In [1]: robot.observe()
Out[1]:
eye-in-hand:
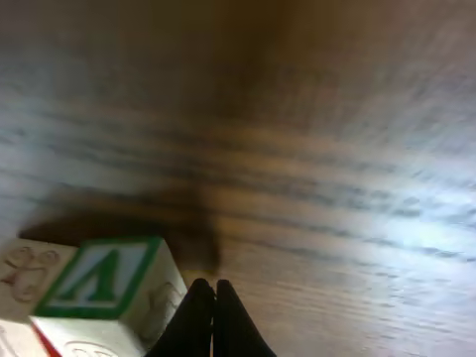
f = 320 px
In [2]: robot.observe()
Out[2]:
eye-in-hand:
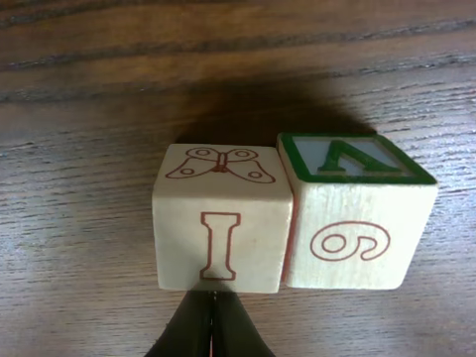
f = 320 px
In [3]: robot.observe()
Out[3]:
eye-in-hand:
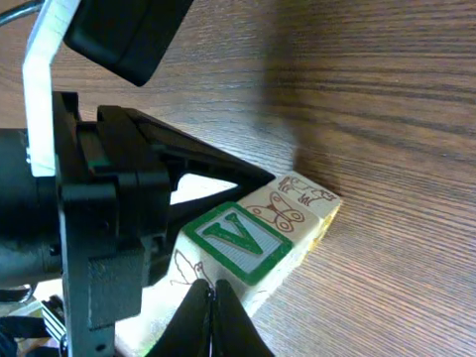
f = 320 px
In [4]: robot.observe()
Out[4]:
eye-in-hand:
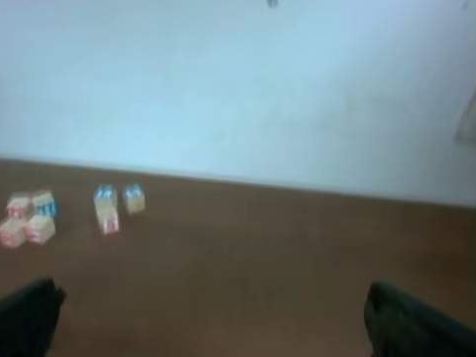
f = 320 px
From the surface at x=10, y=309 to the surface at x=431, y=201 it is 72.4 centimetres.
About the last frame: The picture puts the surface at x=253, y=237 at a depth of 52.3 centimetres.
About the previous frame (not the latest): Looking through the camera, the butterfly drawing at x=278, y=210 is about 13.4 centimetres away.
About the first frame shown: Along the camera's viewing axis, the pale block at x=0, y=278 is 9.0 centimetres out.
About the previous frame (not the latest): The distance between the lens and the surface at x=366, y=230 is 16.1 centimetres.
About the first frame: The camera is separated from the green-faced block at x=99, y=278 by 8.4 centimetres.
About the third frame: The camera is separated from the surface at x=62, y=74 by 29.4 centimetres.
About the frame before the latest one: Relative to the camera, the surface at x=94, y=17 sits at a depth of 7.6 centimetres.
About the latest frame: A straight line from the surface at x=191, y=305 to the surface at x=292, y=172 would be 34.5 centimetres long.
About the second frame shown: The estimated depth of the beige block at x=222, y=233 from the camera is 7.2 centimetres.
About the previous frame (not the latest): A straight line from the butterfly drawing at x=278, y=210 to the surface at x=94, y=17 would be 9.4 centimetres long.
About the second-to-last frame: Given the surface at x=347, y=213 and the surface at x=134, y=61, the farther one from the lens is the surface at x=347, y=213.
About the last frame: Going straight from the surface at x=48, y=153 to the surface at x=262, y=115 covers 47.3 centimetres.
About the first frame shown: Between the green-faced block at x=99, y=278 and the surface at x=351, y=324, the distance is 7.7 centimetres.
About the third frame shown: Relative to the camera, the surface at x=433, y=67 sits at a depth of 12.9 centimetres.
